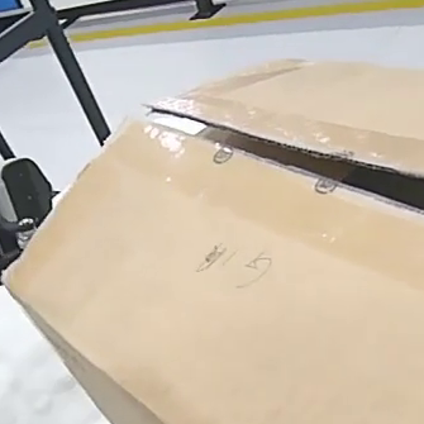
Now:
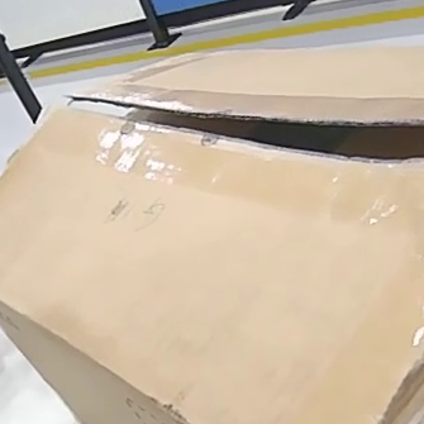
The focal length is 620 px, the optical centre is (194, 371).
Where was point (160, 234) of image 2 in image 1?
[266, 297]
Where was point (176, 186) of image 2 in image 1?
[285, 238]
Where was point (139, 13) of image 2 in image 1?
out of view
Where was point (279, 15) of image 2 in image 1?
out of view
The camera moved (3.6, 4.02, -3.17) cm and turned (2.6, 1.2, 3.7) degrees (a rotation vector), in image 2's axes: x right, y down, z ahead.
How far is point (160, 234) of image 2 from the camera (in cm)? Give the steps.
Same point in image 1: (266, 297)
Lens distortion: small
With the camera's turn undone = (266, 297) rotated by (-2.6, -1.2, -3.7) degrees = (249, 321)
Shift in x = 249 - 160 = 89 px
Pixels from centre = 249 - 194 = 55 px
Depth = (focal length * move right - pixels from centre * move ahead) / shift = (620 * 3.6 - 55 * (-3.17)) / 89 = (2232 - (-174.35)) / 89 = 2406.35 / 89 = 27.0 cm
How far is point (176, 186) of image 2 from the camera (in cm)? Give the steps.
Same point in image 1: (285, 238)
Lens distortion: small
With the camera's turn undone = (285, 238) rotated by (-2.6, -1.2, -3.7) degrees = (263, 262)
Shift in x = 263 - 176 = 87 px
Pixels from centre = 263 - 194 = 69 px
Depth = (focal length * move right - pixels from centre * move ahead) / shift = (620 * 3.6 - 69 * (-3.17)) / 87 = (2232 - (-218.73)) / 87 = 2450.73 / 87 = 28.2 cm
